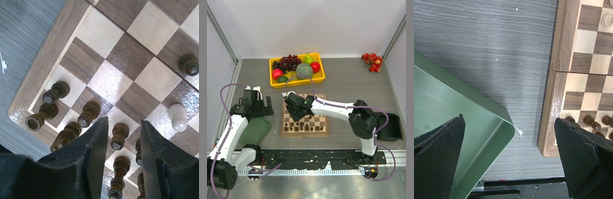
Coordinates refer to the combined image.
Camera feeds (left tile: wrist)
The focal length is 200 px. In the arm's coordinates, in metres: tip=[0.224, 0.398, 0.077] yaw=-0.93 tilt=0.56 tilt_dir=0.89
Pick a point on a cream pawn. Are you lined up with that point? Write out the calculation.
Cream pawn: pixel (178, 116)
Where the gripper would land: (129, 108)
Offset right in the image ≈ 0.042 m
Offset up in the image ≈ 0.003 m
Image right, in the arm's axes = (cos(yaw), sin(yaw)) = (cos(-0.93), sin(-0.93)) = (0.598, -0.802)
Image up, in the arm's axes = (-sin(yaw), cos(yaw)) = (0.802, 0.598)
Move = offset right × image right + offset up × image up = 0.042 × (0.598, -0.802) + 0.003 × (0.802, 0.598) = (0.028, -0.032) m
Goal = tip + move = (0.224, 0.398) + (0.028, -0.032) = (0.252, 0.366) m
Distance to move = √(0.028² + (-0.032)²) = 0.043 m
Lined up (within 0.02 m)? 0.043 ≥ 0.02, so no
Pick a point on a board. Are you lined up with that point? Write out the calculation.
Board: pixel (50, 65)
Where the gripper would land: (129, 108)
Offset right in the image ≈ -0.071 m
Offset up in the image ≈ 0.038 m
Image right, in the arm's axes = (cos(yaw), sin(yaw)) = (cos(-0.93), sin(-0.93)) = (0.598, -0.802)
Image up, in the arm's axes = (-sin(yaw), cos(yaw)) = (0.802, 0.598)
Move = offset right × image right + offset up × image up = -0.071 × (0.598, -0.802) + 0.038 × (0.802, 0.598) = (-0.012, 0.080) m
Goal = tip + move = (0.224, 0.398) + (-0.012, 0.080) = (0.212, 0.478) m
Distance to move = √((-0.012)² + 0.080²) = 0.081 m
Lined up (within 0.02 m)? 0.081 ≥ 0.02, so no
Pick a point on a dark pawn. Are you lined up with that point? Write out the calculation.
Dark pawn: pixel (118, 134)
Where the gripper would land: (129, 108)
Offset right in the image ≈ -0.008 m
Offset up in the image ≈ -0.020 m
Image right, in the arm's axes = (cos(yaw), sin(yaw)) = (cos(-0.93), sin(-0.93)) = (0.598, -0.802)
Image up, in the arm's axes = (-sin(yaw), cos(yaw)) = (0.802, 0.598)
Move = offset right × image right + offset up × image up = -0.008 × (0.598, -0.802) + (-0.020) × (0.802, 0.598) = (-0.021, -0.006) m
Goal = tip + move = (0.224, 0.398) + (-0.021, -0.006) = (0.203, 0.392) m
Distance to move = √((-0.021)² + (-0.006)²) = 0.022 m
Lined up (within 0.02 m)? 0.022 ≥ 0.02, so no
